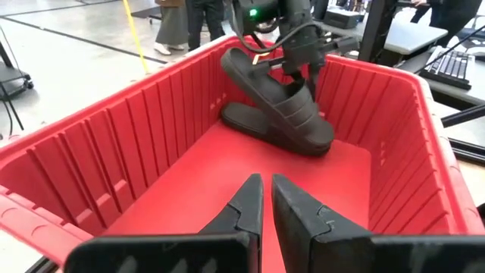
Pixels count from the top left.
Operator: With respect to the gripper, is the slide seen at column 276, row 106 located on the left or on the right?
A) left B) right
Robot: B
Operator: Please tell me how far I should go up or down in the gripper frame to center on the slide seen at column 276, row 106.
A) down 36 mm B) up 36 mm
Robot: A
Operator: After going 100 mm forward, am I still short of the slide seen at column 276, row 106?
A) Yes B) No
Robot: A
